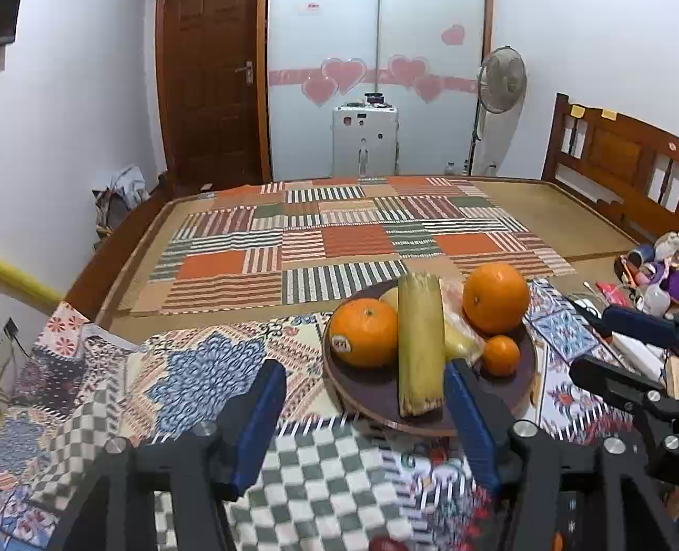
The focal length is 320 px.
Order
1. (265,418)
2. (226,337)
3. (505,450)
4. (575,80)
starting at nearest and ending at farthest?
1. (505,450)
2. (265,418)
3. (226,337)
4. (575,80)

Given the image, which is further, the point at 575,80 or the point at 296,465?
the point at 575,80

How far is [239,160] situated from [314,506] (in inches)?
106.68

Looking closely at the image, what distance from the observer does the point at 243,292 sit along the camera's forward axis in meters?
0.691

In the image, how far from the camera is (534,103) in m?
1.449

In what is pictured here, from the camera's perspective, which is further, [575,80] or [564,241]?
[575,80]

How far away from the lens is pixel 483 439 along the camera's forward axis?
69 millimetres

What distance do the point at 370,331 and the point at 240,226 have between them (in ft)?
2.665

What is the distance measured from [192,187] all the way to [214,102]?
0.747 meters

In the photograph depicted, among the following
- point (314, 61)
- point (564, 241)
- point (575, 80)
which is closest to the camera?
point (564, 241)

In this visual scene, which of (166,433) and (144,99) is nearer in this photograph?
(166,433)

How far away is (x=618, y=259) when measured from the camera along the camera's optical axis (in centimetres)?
75.1

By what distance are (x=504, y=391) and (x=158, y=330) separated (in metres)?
0.629

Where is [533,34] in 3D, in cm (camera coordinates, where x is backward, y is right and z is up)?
(-124.8, 110.5, 145.7)

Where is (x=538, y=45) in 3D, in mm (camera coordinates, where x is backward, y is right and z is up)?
(-1244, 1113, 1361)

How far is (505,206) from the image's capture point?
3.660 feet

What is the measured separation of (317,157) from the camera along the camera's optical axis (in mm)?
2047

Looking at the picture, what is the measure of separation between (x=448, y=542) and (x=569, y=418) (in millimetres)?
156

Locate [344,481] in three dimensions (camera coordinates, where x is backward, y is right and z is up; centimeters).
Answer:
(-19.3, 0.1, -14.4)

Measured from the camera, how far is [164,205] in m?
1.143

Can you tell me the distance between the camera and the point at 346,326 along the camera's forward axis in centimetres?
25.3

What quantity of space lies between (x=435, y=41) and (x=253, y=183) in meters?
1.823

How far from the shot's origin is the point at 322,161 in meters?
2.069
